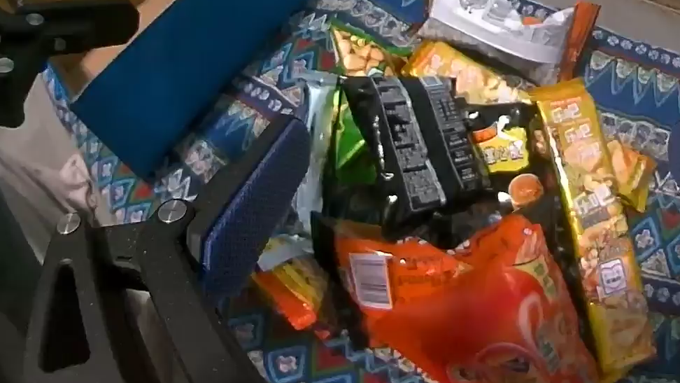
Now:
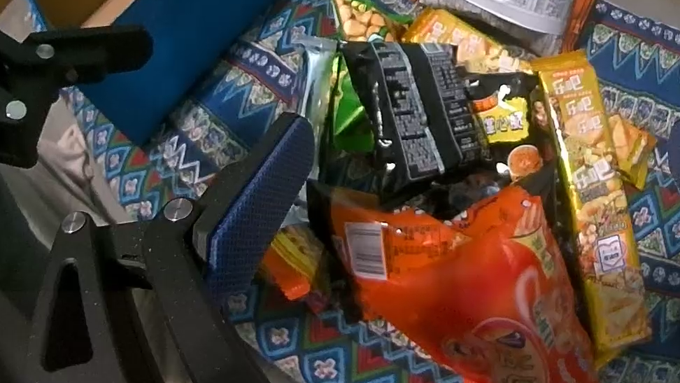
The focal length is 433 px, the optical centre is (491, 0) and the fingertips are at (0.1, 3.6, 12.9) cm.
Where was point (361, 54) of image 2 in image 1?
[361, 89]
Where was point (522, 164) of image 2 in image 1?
[523, 193]
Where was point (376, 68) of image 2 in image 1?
[376, 102]
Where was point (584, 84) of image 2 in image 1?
[582, 111]
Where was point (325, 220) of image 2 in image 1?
[330, 252]
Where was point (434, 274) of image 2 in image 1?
[437, 302]
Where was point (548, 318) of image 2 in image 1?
[552, 341]
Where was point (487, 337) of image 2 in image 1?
[491, 362]
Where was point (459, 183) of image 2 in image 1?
[462, 212]
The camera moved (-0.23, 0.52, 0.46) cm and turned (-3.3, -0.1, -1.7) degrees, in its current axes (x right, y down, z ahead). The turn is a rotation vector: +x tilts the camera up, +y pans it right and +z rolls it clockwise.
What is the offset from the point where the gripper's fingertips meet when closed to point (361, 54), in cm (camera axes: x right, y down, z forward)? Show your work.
Same point in image 1: (361, 89)
Lens distortion: small
Corrected for the turn = (361, 89) rotated by (3.3, 0.1, 1.7) degrees = (361, 59)
Shift in y = 59 − 54 = 5 px, too small to triangulate
Depth by eye ≈ 26.0 cm
Right of the camera ≈ -8.1 cm
Down from the camera ≈ 3.4 cm
Offset = (right, down, depth) − fingertips = (-8.1, 3.4, 26.0) − (0.1, 3.6, 12.9) = (-8.2, -0.2, 13.1) cm
If I closed now, would that point be between the fingertips? no
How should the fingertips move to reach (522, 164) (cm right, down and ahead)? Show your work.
Same point in image 1: (523, 193)
Lens distortion: too large to triangulate
Depth by eye ≈ 27.5 cm
Right of the camera ≈ 2.1 cm
Down from the camera ≈ 11.0 cm
Offset = (right, down, depth) − fingertips = (2.1, 11.0, 27.5) − (0.1, 3.6, 12.9) = (2.0, 7.4, 14.6) cm
If I closed now, would that point be between the fingertips? no
